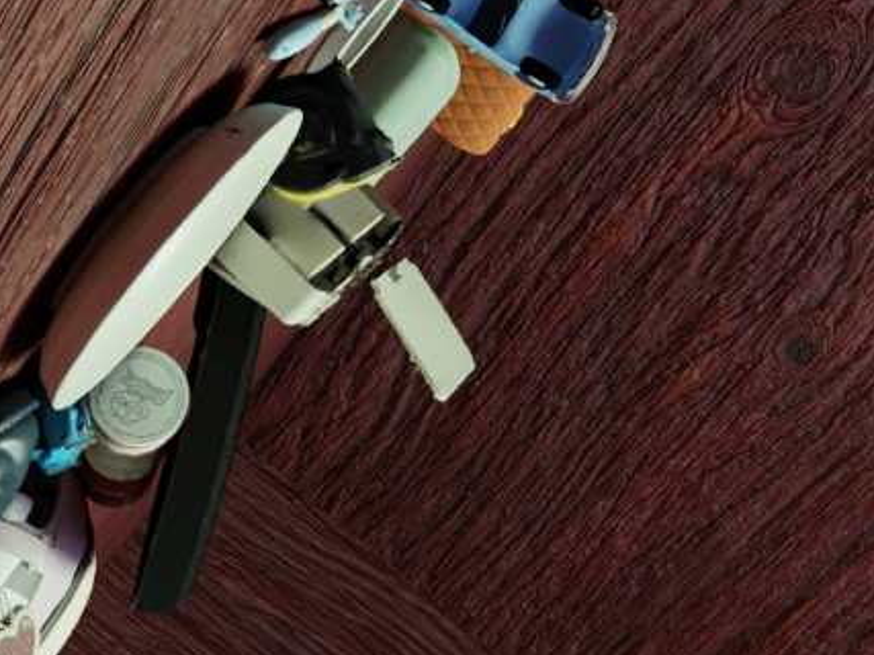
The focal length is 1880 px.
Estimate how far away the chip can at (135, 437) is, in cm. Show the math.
Edge pixels: (171, 356), (88, 499)
Physical span across the line of sight ≈ 9.3 cm
Span in the image = √((171 - 88)² + (499 - 356)²) = 165 px
Distance from the camera = focal length × physical span / span in the image = 1880 × 9.3 / 165 = 106.0 cm
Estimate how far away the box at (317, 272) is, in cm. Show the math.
Edge pixels: (222, 243), (474, 370)
Physical span across the line of sight ≈ 15.8 cm
Span in the image = √((474 - 222)² + (370 - 243)²) = 282 px
Distance from the camera = focal length × physical span / span in the image = 1880 × 15.8 / 282 = 105.3 cm
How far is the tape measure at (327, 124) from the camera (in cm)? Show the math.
Edge pixels: (269, 184), (391, 138)
Physical span across the line of sight ≈ 6.8 cm
Span in the image = √((391 - 269)² + (184 - 138)²) = 130 px
Distance from the camera = focal length × physical span / span in the image = 1880 × 6.8 / 130 = 98.3 cm
